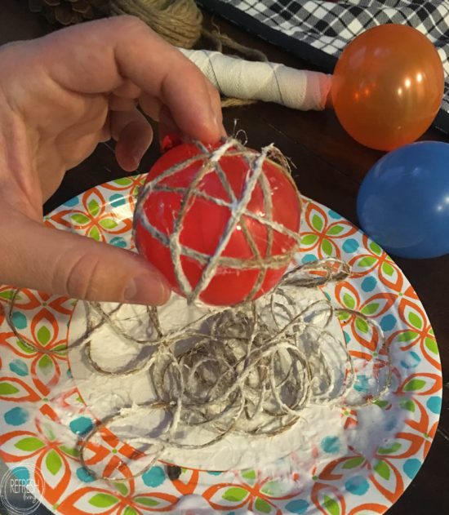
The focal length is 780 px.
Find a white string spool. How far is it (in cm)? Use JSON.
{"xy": [262, 81], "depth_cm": 52.3}
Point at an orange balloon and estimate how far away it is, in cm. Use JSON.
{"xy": [387, 86], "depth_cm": 47.8}
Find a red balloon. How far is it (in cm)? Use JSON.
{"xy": [215, 224], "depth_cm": 31.4}
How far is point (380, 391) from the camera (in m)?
0.406
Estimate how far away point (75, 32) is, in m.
0.373
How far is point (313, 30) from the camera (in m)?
0.591
